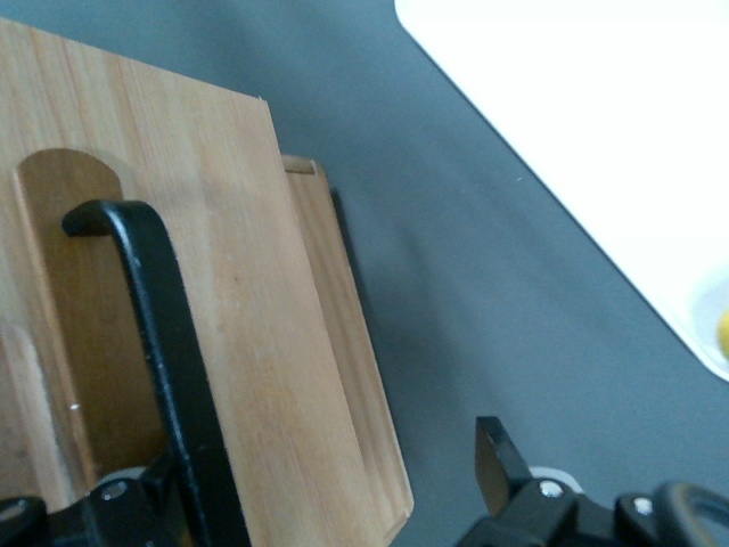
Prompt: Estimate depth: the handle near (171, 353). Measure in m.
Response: The camera is 0.112 m from the handle near (171, 353).

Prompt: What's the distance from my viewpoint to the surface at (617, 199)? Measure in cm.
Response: The depth is 29.0 cm.

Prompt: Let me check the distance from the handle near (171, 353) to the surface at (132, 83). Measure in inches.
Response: The distance is about 4.6 in.

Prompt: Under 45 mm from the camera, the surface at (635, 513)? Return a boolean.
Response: false

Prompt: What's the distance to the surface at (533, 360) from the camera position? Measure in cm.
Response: Roughly 33.5 cm from the viewpoint.

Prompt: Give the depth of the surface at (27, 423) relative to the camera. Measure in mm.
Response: It's about 120 mm away.

